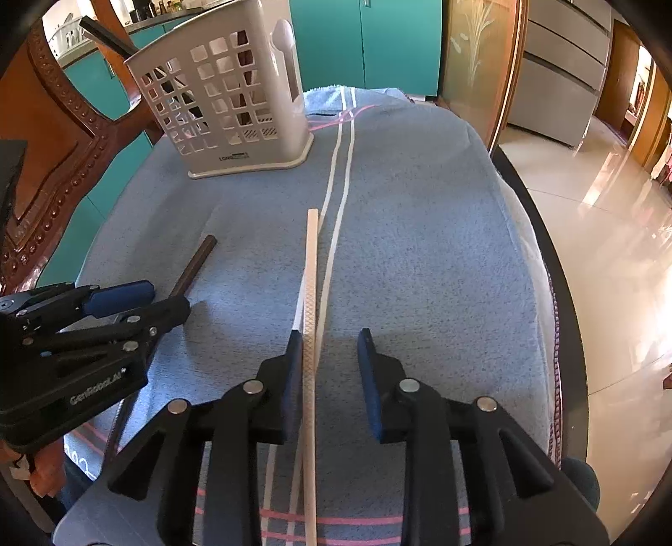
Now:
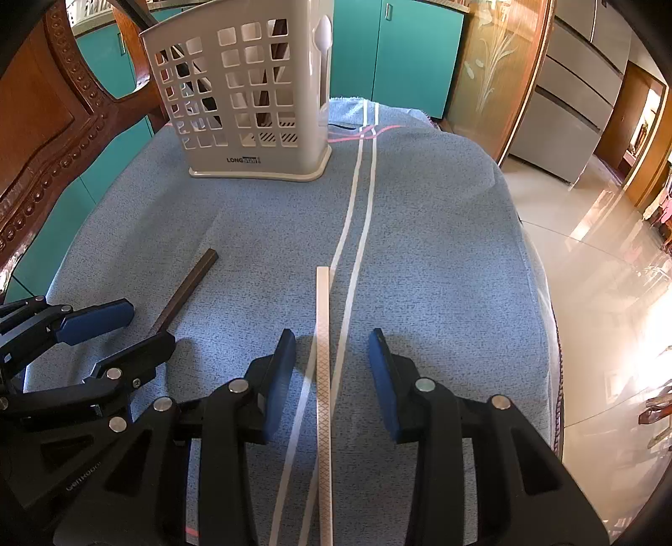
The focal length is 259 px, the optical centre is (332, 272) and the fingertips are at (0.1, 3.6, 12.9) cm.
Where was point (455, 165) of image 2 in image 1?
[427, 133]
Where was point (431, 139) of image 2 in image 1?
[403, 112]
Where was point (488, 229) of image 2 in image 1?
[463, 188]
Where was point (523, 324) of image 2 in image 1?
[504, 272]
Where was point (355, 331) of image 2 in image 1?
[336, 288]
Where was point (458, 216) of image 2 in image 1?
[432, 179]
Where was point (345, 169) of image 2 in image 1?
[326, 151]
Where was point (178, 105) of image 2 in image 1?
[169, 118]
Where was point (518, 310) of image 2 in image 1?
[498, 258]
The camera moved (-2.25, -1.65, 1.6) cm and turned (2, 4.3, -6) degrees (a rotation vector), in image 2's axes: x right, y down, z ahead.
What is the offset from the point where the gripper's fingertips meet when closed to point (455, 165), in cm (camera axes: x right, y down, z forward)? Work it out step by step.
In image 1: (427, 133)
Lens distortion: large, but it mostly cancels out here
Corrected for the turn = (427, 133) rotated by (-2, -4.3, 6) degrees = (417, 157)
Disparity in x = 417 - 455 = -38 px
Pixels from centre = 417 - 332 = 85 px
Depth = (focal length * move right - pixels from centre * move ahead) / disparity = (259 * (-2.25) - 85 * 1.6) / (-38) = (-582.75 - 136) / (-38) = -718.75 / (-38) = 18.9 cm
Right of the camera ~ 10.4 cm
Down from the camera ~ -9.1 cm
Offset = (right, down, depth) - fingertips = (10.4, -9.1, 18.9) - (0.1, 3.6, 12.9) = (10.3, -12.7, 6.0) cm
Between the fingers? no
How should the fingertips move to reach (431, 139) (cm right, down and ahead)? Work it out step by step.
In image 1: (403, 112)
Lens distortion: large, but it mostly cancels out here
Corrected for the turn = (403, 112) rotated by (-2, -4.3, 6) degrees = (396, 134)
Disparity in x = 396 - 431 = -35 px
Pixels from centre = 396 - 332 = 64 px
Depth = (focal length * move right - pixels from centre * move ahead) / disparity = (259 * (-2.25) - 64 * 1.6) / (-35) = (-582.75 - 102.4) / (-35) = -685.15 / (-35) = 19.6 cm
Right of the camera ~ 8.8 cm
Down from the camera ~ -11.9 cm
Offset = (right, down, depth) - fingertips = (8.8, -11.9, 19.6) - (0.1, 3.6, 12.9) = (8.7, -15.5, 6.7) cm
Between the fingers? no
